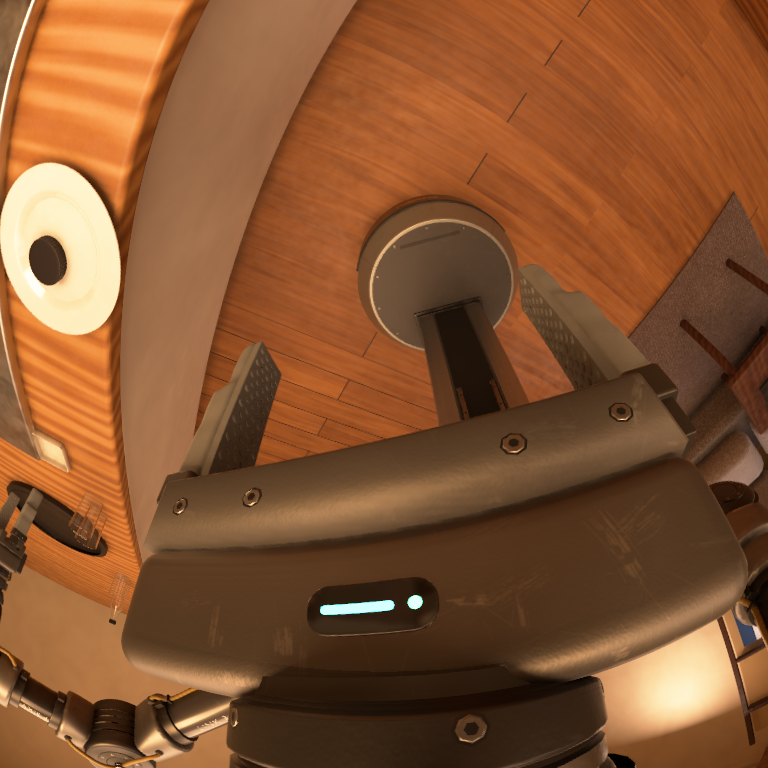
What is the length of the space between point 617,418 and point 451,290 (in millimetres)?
1138

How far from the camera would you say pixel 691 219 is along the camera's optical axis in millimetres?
1134

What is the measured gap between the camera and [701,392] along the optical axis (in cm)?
178.3

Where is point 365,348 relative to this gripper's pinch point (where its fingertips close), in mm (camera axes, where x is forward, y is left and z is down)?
(1422, 83, -127)

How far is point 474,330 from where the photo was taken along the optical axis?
40.41 inches

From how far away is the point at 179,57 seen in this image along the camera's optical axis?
0.248 m

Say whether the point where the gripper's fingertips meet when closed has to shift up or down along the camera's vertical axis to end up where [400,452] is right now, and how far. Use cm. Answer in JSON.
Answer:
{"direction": "down", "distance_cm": 3.8}

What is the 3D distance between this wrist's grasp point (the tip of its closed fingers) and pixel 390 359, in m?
1.464

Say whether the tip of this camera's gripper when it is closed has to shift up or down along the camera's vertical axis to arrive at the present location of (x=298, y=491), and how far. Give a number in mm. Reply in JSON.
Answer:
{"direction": "down", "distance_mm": 46}

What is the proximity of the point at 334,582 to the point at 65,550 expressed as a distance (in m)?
1.844

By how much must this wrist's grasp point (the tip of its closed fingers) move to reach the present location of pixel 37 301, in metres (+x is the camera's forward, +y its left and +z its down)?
(0.220, 0.531, -0.100)

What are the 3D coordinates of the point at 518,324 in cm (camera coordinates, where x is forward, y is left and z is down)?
(150.6, -58.5, -25.9)

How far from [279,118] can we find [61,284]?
81.8cm

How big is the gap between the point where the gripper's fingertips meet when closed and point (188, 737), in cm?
53.6

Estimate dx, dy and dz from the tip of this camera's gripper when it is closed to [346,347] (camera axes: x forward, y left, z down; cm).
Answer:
(141.6, 16.4, -13.2)

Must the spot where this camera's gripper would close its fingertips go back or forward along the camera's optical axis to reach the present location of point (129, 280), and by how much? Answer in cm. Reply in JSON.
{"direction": "forward", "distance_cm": 34.2}

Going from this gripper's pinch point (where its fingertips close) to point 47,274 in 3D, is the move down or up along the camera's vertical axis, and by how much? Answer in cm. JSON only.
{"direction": "up", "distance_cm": 12.8}

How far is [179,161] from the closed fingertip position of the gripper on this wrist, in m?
0.574

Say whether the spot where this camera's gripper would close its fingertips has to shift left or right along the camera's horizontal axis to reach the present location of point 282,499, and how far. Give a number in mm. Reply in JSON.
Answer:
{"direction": "left", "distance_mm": 22}

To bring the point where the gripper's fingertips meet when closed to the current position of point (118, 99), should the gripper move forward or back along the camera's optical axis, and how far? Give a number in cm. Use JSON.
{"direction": "forward", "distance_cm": 9.1}
